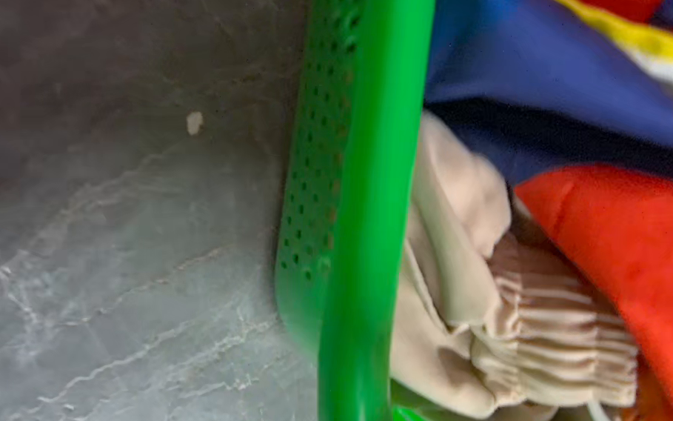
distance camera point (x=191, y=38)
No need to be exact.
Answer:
17cm
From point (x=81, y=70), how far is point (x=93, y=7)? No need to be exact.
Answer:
2cm
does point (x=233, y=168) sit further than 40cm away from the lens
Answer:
no
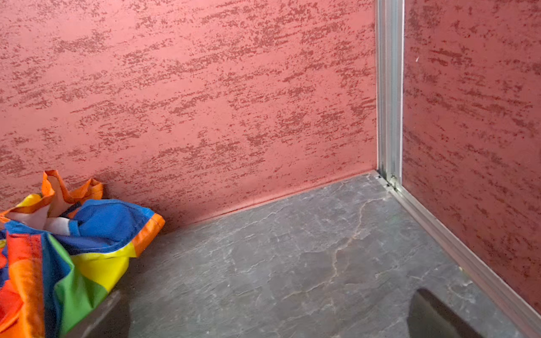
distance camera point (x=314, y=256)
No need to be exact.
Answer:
43cm
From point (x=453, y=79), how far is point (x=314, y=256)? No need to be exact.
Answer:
29cm
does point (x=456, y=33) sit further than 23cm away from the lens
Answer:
yes
